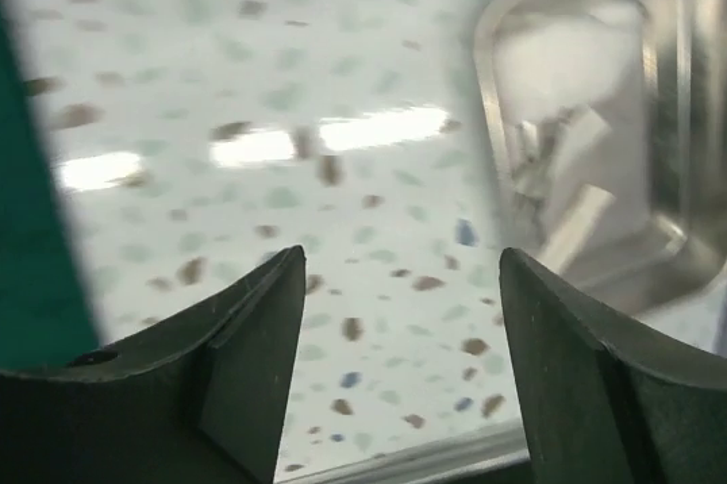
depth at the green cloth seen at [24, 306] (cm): 30
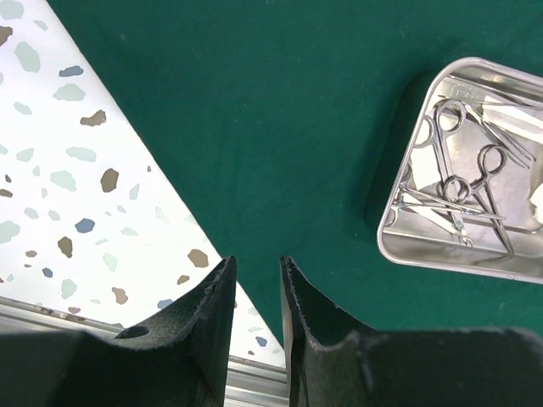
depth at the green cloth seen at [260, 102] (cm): 25
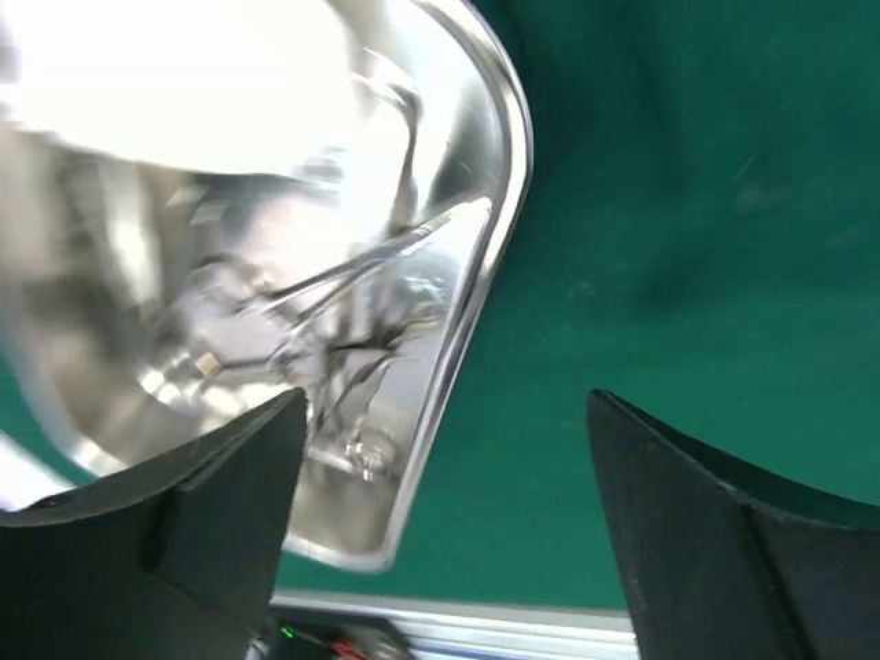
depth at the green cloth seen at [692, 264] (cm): 15
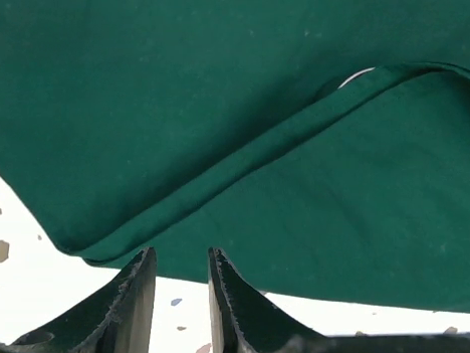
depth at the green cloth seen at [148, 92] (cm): 26
